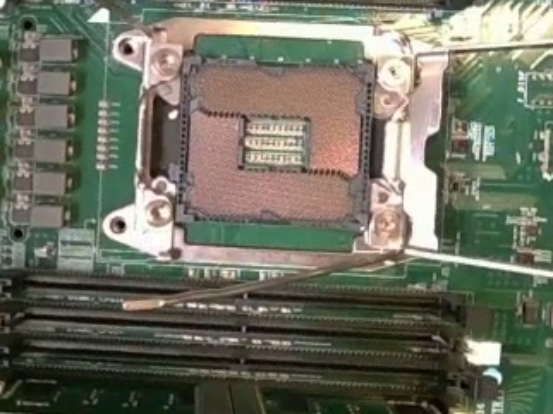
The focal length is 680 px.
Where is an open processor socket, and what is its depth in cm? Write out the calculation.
Position in the image: (275, 134)
Opposite edges: (390, 252), (401, 34)
Size in pixels = sqrt((401 - 390)**2 + (252 - 34)**2) = 218 px
Actual size ~ 6.7 cm
Distance = focal length * actual size / size in pixels = 680 * 6.7 / 218 = 20.9 cm
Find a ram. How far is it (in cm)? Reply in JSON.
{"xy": [93, 397], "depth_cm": 20.0}
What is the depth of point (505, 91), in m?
0.209
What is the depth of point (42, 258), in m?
0.216
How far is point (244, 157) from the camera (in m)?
0.212
